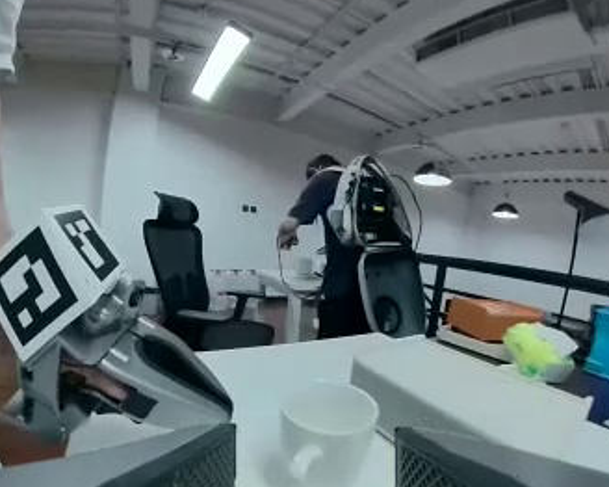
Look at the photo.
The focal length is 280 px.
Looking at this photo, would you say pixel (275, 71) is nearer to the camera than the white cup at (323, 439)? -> no
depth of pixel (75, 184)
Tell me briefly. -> Approximately 284 cm.
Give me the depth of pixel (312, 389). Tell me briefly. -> 22 cm from the camera.
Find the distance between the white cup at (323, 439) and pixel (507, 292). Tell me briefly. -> Straight line: 499 cm.
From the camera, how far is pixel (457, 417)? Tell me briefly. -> That's 19 cm.
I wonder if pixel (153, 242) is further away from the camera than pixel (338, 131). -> no
